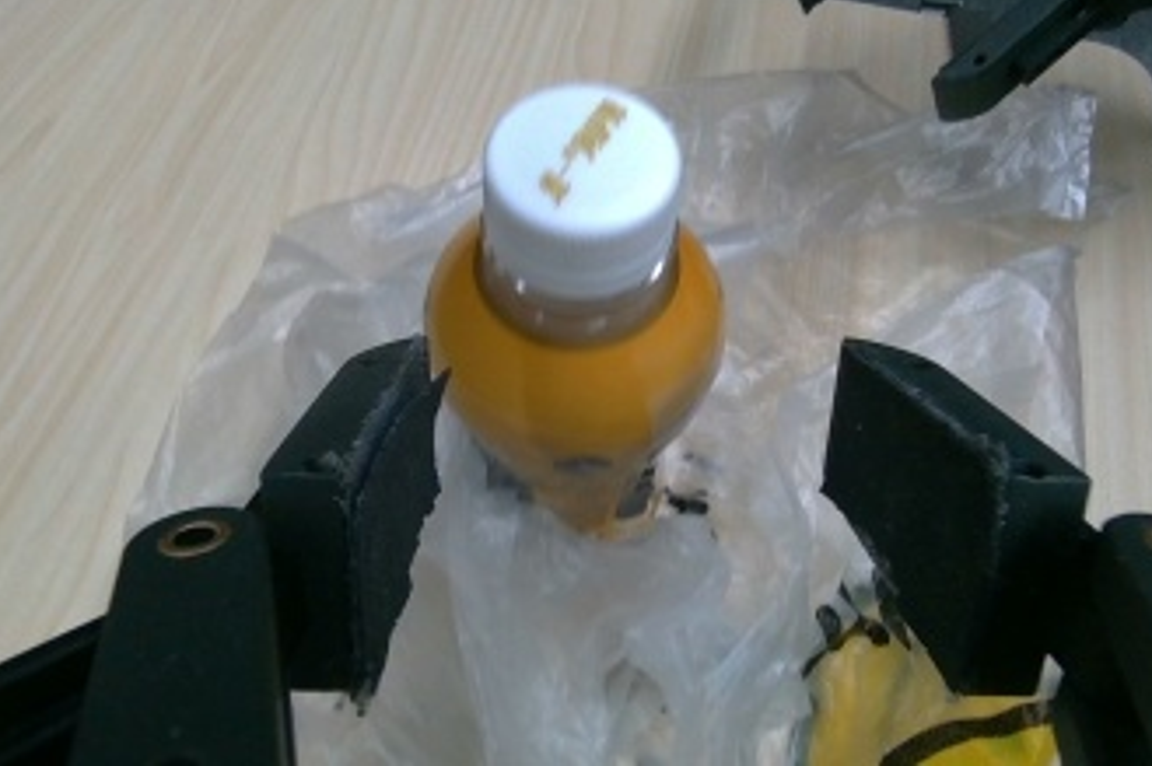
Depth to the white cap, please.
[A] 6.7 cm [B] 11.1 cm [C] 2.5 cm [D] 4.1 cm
B
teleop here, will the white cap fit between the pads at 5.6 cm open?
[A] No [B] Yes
B
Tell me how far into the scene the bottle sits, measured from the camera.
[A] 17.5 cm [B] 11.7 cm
B
